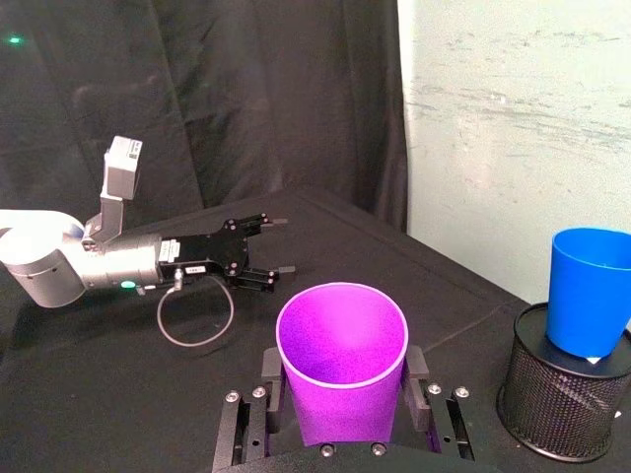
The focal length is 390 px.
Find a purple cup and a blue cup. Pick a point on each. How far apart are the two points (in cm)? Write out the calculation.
Purple cup: pixel (342, 370), depth: about 18.2 cm
Blue cup: pixel (591, 290), depth: about 25.3 cm
Offset in the image plane: about 17.1 cm
Depth offset = 25.3 - 18.2 = 7.1 cm
Total distance = sqrt(offset in the image plane^2 + depth offset^2) = sqrt(17.1^2 + 7.1^2) = 18.5 cm
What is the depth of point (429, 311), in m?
0.490
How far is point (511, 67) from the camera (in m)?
0.701
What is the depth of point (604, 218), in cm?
62.5
